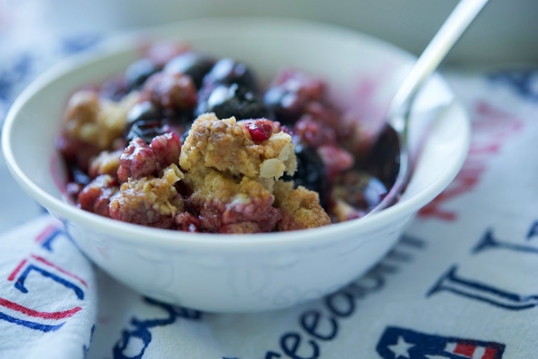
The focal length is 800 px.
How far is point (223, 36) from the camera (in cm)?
29.3
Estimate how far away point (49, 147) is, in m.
0.24
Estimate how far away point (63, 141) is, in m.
0.24
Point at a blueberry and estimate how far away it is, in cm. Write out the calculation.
Position in the image: (232, 103)
Endpoints: (199, 98), (271, 112)
Size in pixels = √((271 - 199)² + (112 - 98)²) = 73 px
Physical size ≈ 2.0 cm
Depth = focal length × physical size / size in pixels = 800 × 2.0 / 73 = 21.9 cm
